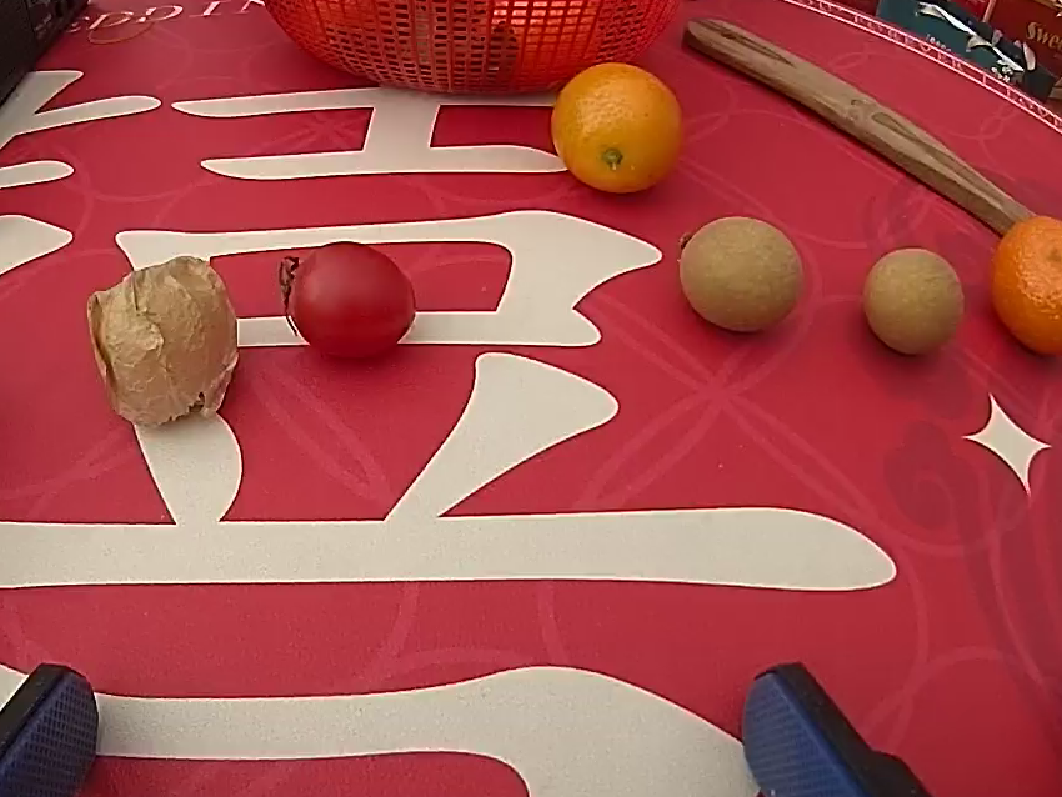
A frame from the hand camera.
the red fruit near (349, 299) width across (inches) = 0.9
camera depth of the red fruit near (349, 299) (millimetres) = 139
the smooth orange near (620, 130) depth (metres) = 0.164
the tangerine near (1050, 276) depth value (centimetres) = 13.9
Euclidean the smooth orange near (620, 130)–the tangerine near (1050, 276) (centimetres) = 11.7
